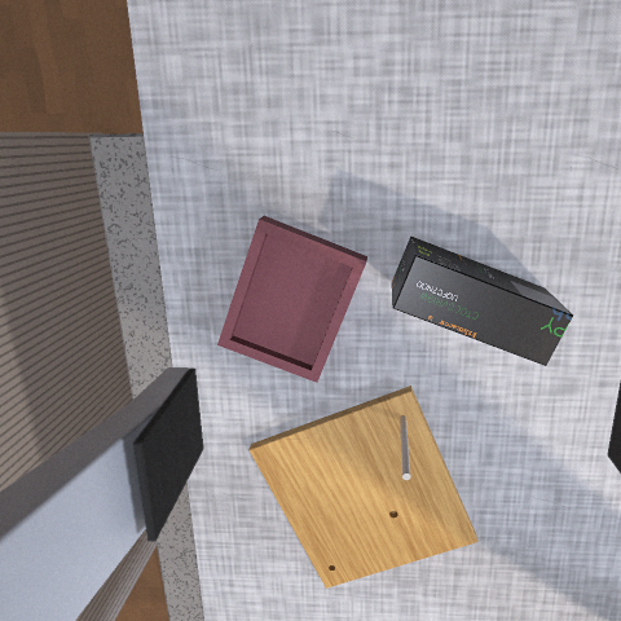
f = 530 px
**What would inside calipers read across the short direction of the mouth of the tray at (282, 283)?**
6 centimeters

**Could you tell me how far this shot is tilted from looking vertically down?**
20°

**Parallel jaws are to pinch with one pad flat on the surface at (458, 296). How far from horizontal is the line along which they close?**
90°

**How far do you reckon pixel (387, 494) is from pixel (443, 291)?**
17 centimeters

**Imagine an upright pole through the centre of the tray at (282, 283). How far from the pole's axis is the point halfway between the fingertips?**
7 centimeters

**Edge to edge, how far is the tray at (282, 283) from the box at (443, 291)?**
2 centimeters

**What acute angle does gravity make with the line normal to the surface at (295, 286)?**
0°

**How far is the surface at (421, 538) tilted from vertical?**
90°

